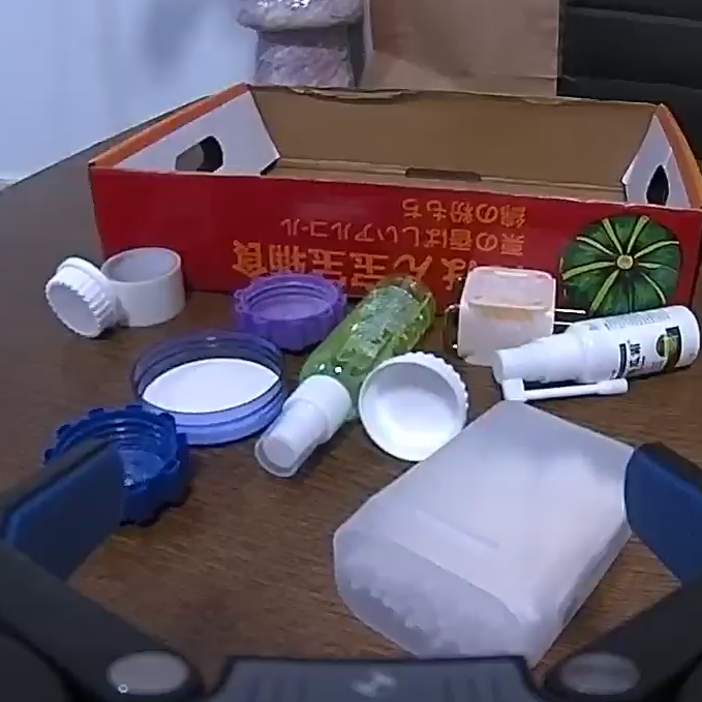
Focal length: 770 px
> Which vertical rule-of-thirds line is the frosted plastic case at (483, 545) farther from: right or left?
left
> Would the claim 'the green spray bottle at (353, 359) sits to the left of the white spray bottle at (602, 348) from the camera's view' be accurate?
yes
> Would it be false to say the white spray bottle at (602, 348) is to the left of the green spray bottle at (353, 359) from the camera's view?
yes
